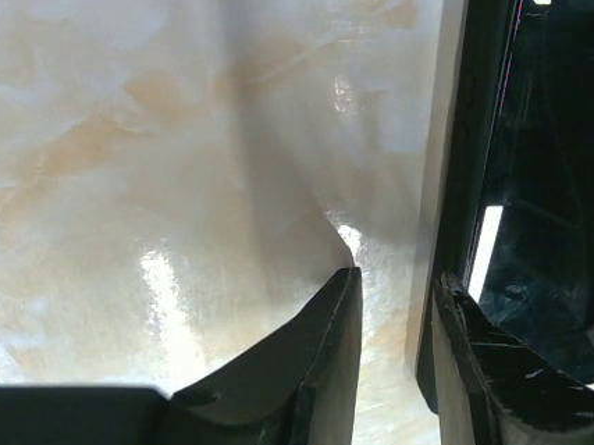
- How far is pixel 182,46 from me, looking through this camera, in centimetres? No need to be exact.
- About 10 cm from the camera.
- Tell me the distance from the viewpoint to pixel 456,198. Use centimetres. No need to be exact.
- Approximately 13 cm.
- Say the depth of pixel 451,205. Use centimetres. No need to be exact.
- 14 cm.
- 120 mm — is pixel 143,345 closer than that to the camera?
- no
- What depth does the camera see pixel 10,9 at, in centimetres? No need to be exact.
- It's 9 cm away.
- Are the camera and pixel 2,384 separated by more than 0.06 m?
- yes
